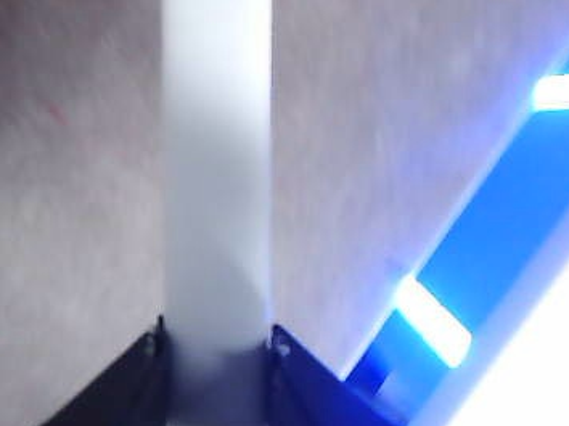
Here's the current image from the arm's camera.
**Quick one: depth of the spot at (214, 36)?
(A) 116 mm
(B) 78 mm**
A

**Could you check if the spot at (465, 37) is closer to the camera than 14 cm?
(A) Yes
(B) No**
B

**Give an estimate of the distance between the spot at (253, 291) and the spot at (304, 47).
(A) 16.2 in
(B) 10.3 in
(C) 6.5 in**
C

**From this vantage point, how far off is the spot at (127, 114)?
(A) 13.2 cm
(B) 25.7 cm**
B

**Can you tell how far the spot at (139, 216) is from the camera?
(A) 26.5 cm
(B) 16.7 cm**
A

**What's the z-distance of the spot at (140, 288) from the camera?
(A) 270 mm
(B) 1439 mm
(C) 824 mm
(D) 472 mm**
A

